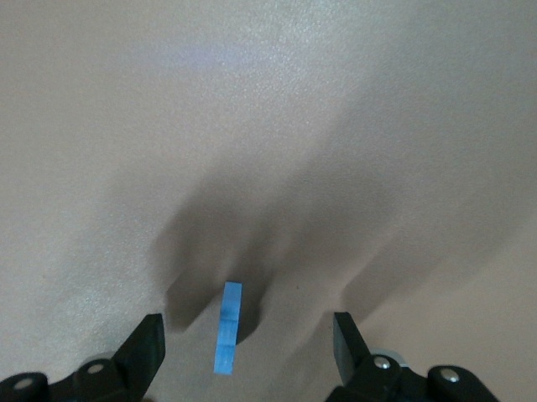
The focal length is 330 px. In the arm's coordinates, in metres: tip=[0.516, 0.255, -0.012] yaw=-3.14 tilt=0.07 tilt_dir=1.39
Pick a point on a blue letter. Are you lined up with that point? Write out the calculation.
Blue letter: at (227, 339)
Where the gripper would land: (248, 320)
Gap right in the picture ≈ -0.008 m
Gap up in the picture ≈ 0.006 m (measured parallel to the ground, though from here the point appears below the landing spot)
Picture right, in the arm's axes = (cos(yaw), sin(yaw)) = (cos(-3.14), sin(-3.14)) = (-1.000, -0.002)
Picture up, in the arm's axes = (-sin(yaw), cos(yaw)) = (0.002, -1.000)
Move = gap right × picture right + gap up × picture up = -0.008 × (-1.000, -0.002) + 0.006 × (0.002, -1.000) = (0.008, -0.006) m
Goal = tip + move = (0.516, 0.255) + (0.008, -0.006) = (0.524, 0.249) m
Length of the move = √(0.008² + (-0.006)²) = 0.010 m
Lined up (within 0.02 m)? 0.010 < 0.02, so yes
